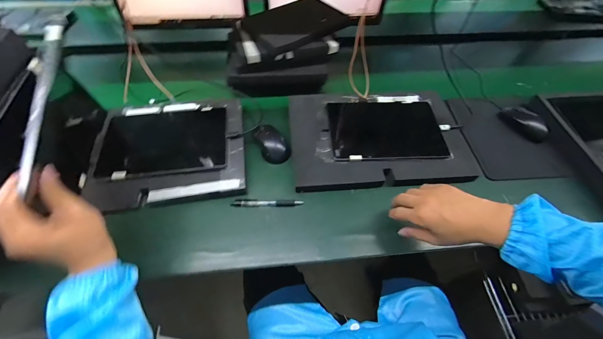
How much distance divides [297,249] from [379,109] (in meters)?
0.492

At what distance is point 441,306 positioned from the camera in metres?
0.584

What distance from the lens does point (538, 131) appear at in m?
0.624

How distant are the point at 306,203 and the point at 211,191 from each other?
0.616 feet

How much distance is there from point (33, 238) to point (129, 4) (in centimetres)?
70.9

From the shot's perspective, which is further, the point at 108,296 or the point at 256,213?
the point at 256,213

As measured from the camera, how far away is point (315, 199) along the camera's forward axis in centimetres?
54.7

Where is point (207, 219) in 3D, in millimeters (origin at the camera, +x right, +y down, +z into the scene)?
(-181, 96, 517)

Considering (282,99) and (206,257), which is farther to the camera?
(282,99)

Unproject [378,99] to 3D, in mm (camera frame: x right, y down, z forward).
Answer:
(191, -175, 673)

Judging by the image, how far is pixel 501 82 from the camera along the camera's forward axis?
0.757 meters

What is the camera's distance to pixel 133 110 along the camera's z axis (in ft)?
2.005

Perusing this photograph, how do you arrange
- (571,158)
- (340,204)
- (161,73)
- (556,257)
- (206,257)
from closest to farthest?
(556,257) < (206,257) < (340,204) < (571,158) < (161,73)

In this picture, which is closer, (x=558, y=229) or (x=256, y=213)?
(x=558, y=229)

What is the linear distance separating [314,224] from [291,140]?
19.5 centimetres

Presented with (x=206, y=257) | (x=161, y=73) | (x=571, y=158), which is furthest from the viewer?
(x=161, y=73)

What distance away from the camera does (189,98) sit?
2.522 ft

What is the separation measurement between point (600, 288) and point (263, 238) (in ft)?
1.476

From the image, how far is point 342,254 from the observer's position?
49.3 centimetres

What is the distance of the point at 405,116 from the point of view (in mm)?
715

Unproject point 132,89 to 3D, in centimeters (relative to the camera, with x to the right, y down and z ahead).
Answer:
(-41.3, -19.5, 65.7)

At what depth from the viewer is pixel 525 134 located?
640mm

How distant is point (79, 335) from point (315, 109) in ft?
1.810
